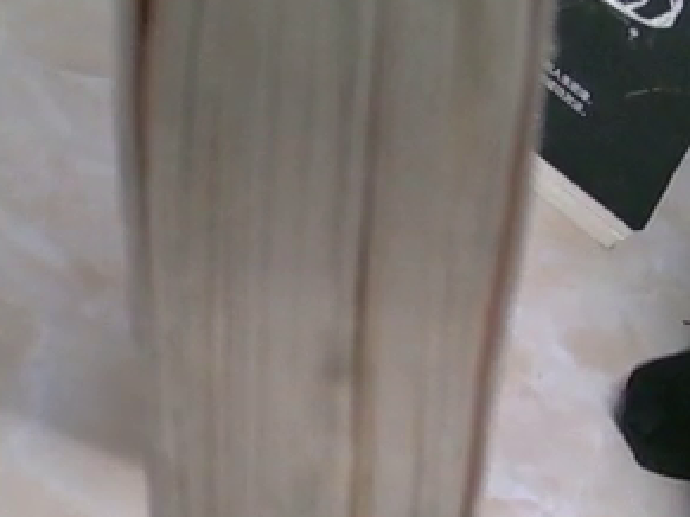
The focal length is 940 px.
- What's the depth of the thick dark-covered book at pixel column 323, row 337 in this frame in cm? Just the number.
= 4.9
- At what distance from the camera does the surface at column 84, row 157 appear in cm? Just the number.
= 29.7
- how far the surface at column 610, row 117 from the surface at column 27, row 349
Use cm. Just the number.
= 22.5
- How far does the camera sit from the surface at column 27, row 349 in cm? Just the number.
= 27.1
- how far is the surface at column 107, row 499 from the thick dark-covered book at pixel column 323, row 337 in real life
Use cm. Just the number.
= 23.5
